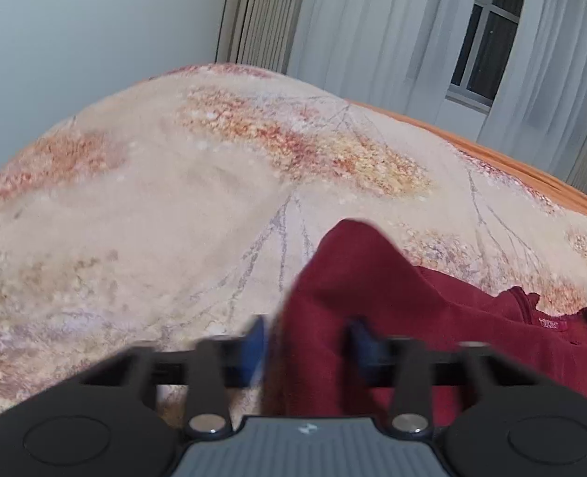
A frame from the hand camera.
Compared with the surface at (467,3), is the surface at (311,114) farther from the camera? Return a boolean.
false
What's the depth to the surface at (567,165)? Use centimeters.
204.8cm
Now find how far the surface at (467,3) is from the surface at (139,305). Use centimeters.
255.8cm
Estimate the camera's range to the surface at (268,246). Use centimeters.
23.3cm
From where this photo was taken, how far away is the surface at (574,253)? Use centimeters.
35.4cm
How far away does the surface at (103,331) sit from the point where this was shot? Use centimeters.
15.3cm
